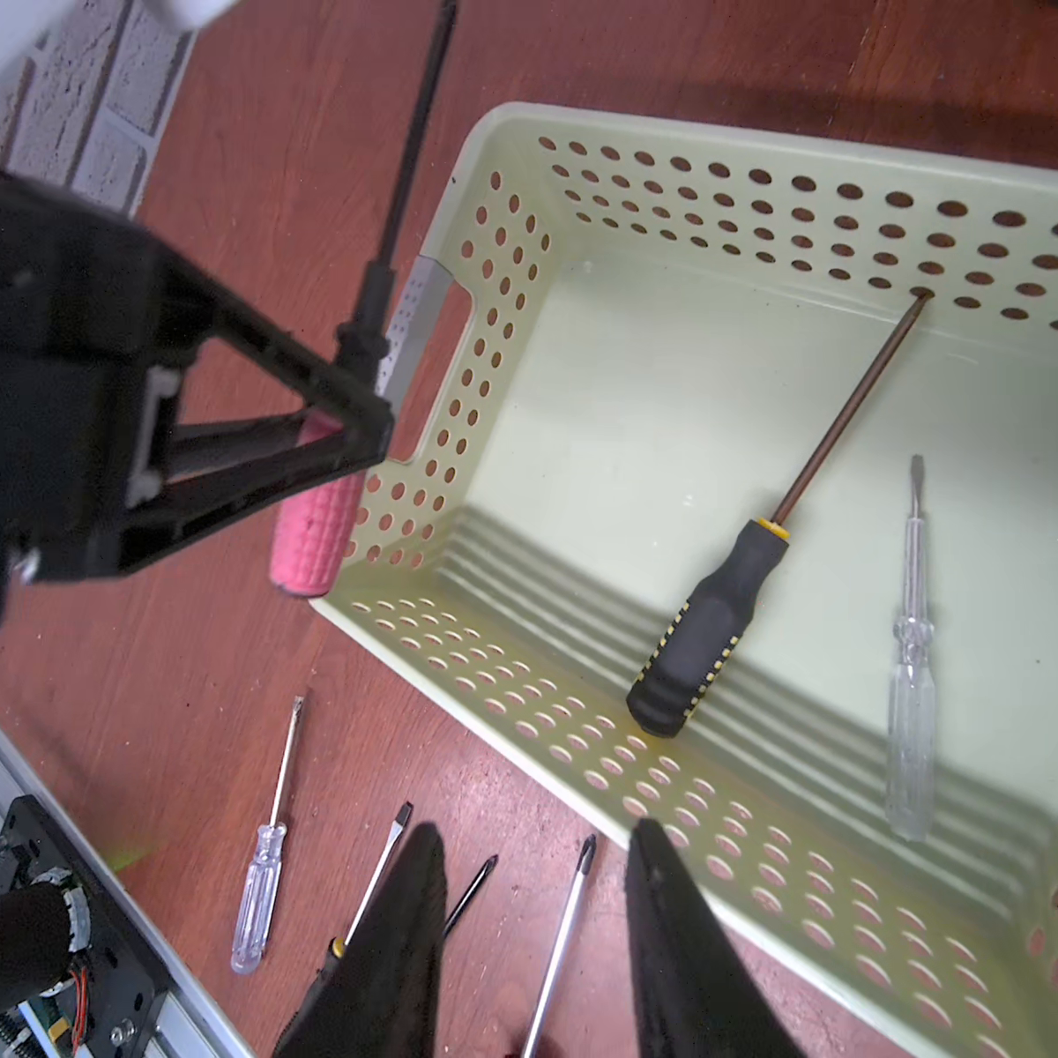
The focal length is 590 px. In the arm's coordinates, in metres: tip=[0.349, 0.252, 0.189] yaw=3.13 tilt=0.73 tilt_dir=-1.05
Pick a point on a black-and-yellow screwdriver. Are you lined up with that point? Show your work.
Black-and-yellow screwdriver: at (693, 640)
Where the gripper would land if lowered vertically: (718, 712)
Offset right in the picture ≈ -0.004 m
Offset up in the picture ≈ 0.028 m
Picture right, in the arm's axes = (cos(yaw), sin(yaw)) = (cos(3.13), sin(3.13)) = (-1.000, 0.012)
Picture up, in the arm's axes = (-sin(yaw), cos(yaw)) = (-0.012, -1.000)
Move = offset right × picture right + offset up × picture up = -0.004 × (-1.000, 0.012) + 0.028 × (-0.012, -1.000) = (0.004, -0.028) m
Target = tip + move = (0.349, 0.252) + (0.004, -0.028) = (0.353, 0.224) m
Length of the move = √(0.004² + (-0.028)²) = 0.028 m
Lined up (within 0.02 m)? 0.028 ≥ 0.02, so no
